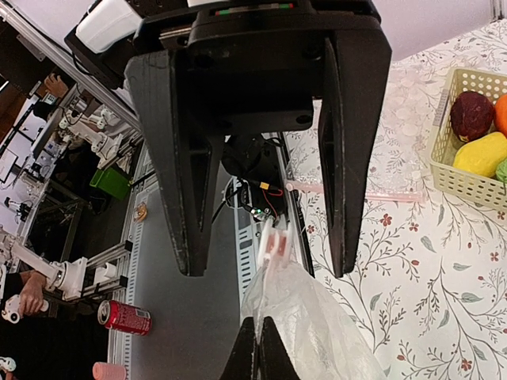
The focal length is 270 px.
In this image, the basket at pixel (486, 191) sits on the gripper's right.
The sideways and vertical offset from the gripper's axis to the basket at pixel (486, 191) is 305 millimeters to the right and 29 millimeters down.
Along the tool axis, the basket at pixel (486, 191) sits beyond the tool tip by 174 millimeters.
